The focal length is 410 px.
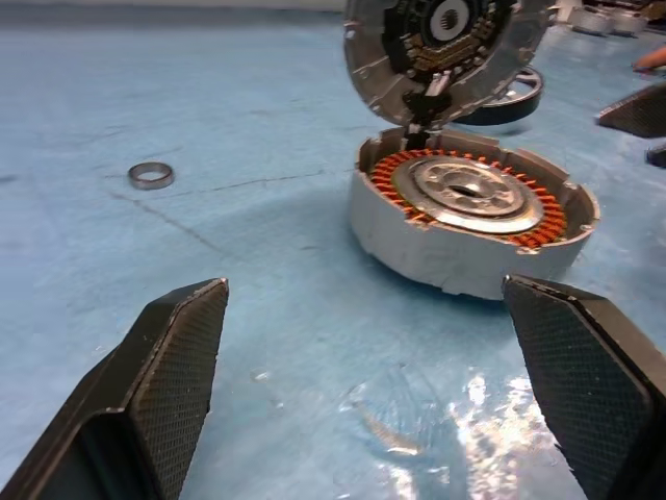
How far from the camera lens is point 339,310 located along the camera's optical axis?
14.4 cm

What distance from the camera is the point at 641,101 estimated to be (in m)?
0.17

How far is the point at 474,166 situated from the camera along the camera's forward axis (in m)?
0.18

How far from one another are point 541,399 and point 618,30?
1058 mm

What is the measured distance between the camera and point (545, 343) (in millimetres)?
84

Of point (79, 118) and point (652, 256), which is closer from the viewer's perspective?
point (652, 256)

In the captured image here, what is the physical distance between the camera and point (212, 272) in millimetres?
153

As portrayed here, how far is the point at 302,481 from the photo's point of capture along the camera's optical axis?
0.327ft

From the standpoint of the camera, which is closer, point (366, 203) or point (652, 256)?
point (366, 203)

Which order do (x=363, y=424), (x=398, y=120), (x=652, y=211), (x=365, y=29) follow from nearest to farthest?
(x=363, y=424) < (x=365, y=29) < (x=398, y=120) < (x=652, y=211)

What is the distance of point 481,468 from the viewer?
4.21 inches

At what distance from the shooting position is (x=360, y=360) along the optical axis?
128mm

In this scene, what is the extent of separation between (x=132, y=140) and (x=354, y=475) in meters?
0.21

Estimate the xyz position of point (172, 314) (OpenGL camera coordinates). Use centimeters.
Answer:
(-3.0, -1.1, -7.6)

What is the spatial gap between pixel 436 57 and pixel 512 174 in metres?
0.06

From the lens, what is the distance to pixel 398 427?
0.369 ft

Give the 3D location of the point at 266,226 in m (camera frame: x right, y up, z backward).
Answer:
(-0.029, 0.012, -0.179)

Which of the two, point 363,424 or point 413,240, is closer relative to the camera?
point 363,424

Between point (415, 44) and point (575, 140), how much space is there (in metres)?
0.20

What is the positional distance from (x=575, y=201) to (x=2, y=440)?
0.20 metres

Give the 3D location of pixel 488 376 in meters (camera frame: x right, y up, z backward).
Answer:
(0.049, -0.039, -0.130)

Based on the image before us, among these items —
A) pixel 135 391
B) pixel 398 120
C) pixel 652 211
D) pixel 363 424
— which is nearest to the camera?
pixel 135 391
